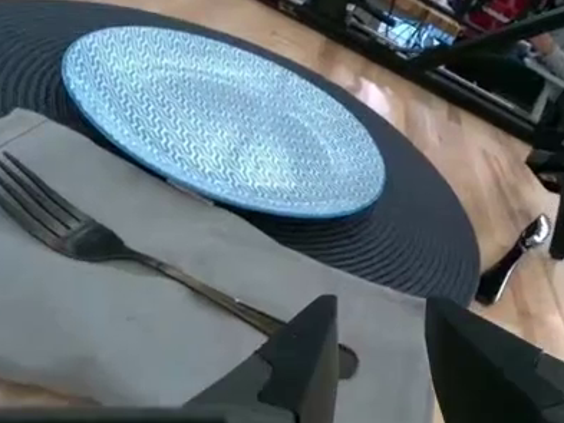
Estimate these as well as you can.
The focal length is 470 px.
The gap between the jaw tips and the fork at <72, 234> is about 0.15 m.
